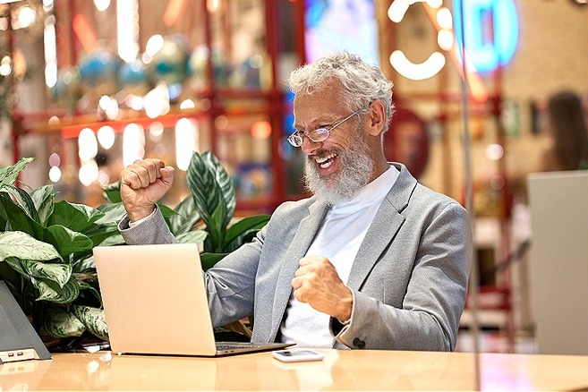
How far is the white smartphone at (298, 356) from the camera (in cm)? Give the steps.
Edges: (273, 357), (322, 354)
True size across the view ≈ 10.3 cm
Size in the image = √((322 − 273)² + (357 − 354)²) = 49 px
Focal length ≈ 1060 px
Distance from the camera = focal length × true size ÷ size in the image = 1060 × 10.3 ÷ 49 = 222.8 cm
